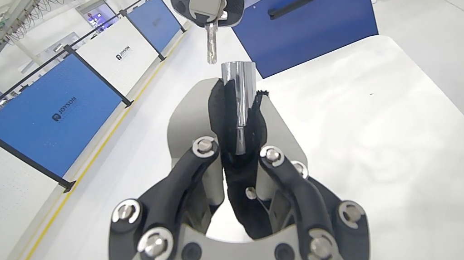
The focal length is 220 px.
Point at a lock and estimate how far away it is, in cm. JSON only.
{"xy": [238, 81], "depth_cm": 12.0}
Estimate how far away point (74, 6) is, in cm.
488.6
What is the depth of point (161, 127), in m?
2.268
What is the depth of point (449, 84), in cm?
101.9
